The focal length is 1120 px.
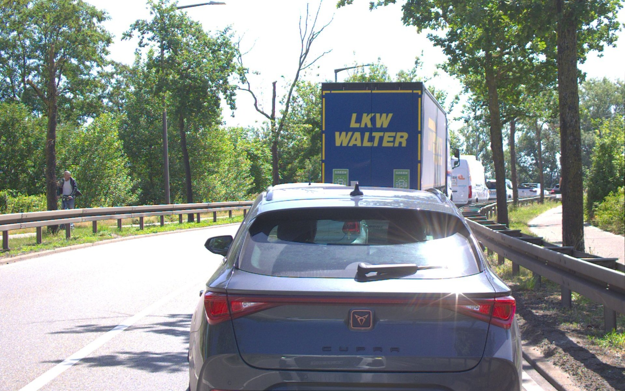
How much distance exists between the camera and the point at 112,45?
65481 millimetres

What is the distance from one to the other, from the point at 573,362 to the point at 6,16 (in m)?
61.1

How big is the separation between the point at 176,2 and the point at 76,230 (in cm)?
1285

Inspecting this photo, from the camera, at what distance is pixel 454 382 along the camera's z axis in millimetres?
4833

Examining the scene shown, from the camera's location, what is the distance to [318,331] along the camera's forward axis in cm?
497

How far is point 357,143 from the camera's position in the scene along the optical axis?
1111 inches

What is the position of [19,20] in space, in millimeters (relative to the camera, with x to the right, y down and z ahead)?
(-16433, -9585, 62974)

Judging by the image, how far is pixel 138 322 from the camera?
38.2ft

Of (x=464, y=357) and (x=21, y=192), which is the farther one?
(x=21, y=192)

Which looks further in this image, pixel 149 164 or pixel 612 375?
pixel 149 164

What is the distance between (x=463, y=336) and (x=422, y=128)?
2320 cm

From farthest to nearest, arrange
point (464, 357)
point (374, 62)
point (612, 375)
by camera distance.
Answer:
point (374, 62), point (612, 375), point (464, 357)

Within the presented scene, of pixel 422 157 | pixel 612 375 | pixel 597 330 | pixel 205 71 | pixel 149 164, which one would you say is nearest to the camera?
pixel 612 375

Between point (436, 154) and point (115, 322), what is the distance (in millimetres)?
19123

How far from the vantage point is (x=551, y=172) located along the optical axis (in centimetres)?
5919

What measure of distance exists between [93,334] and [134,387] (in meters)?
2.65

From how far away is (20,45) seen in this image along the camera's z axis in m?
62.7

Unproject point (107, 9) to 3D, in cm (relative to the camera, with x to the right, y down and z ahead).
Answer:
(-1162, -1033, 6380)

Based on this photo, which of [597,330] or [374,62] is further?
[374,62]

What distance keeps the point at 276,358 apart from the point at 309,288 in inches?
13.6

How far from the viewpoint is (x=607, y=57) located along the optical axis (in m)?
26.7

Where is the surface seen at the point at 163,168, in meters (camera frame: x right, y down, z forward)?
(-7.08, -1.11, 53.67)

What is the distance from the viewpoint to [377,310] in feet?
16.1
